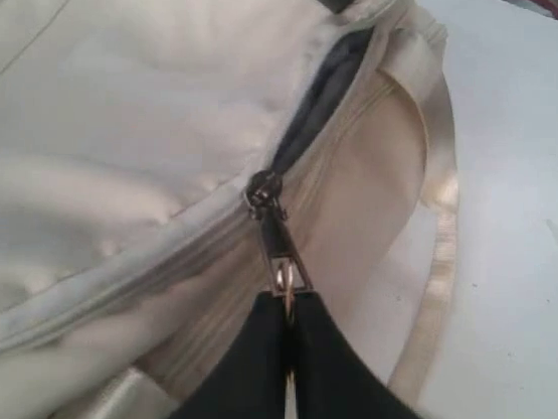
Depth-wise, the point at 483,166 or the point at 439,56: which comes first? point at 439,56
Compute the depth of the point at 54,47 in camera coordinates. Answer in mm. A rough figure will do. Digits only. 301
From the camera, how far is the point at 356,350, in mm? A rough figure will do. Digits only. 327
